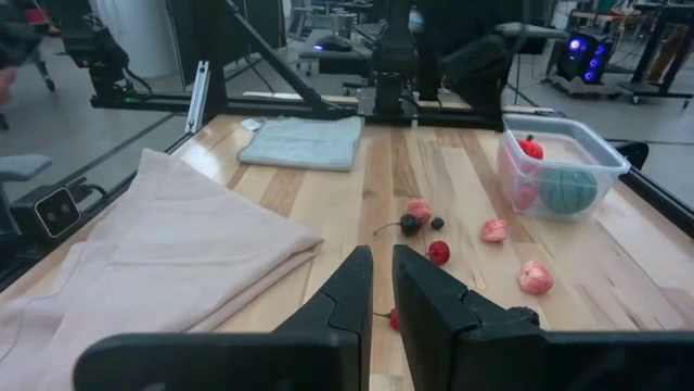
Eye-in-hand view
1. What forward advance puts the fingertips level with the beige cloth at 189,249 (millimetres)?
224 millimetres.
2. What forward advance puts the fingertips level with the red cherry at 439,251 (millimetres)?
224 millimetres.
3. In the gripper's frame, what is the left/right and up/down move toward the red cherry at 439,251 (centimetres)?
Right: 8.2 centimetres, down: 12.3 centimetres.
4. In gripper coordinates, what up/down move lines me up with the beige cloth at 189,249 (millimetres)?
Down: 121 millimetres.
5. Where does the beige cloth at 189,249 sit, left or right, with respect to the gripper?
Left.
